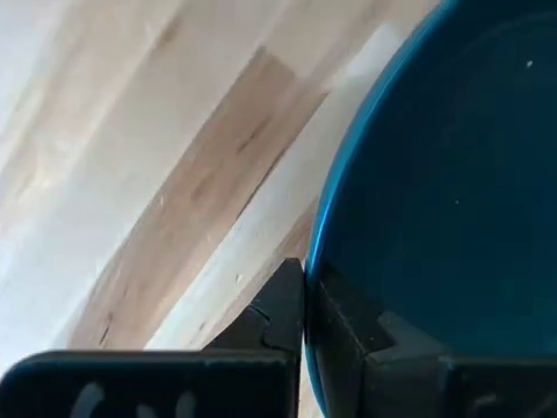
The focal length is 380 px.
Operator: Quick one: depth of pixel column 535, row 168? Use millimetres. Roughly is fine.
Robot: ~129 millimeters
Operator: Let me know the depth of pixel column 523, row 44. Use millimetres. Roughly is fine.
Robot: ~111 millimeters
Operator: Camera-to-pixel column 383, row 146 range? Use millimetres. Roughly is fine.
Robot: ~111 millimeters
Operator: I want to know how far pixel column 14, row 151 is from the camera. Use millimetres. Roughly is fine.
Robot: ~194 millimeters
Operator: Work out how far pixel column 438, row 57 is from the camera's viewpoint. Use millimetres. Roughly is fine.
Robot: ~103 millimeters
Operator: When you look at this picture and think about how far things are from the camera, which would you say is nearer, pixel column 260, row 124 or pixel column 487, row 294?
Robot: Pixel column 487, row 294
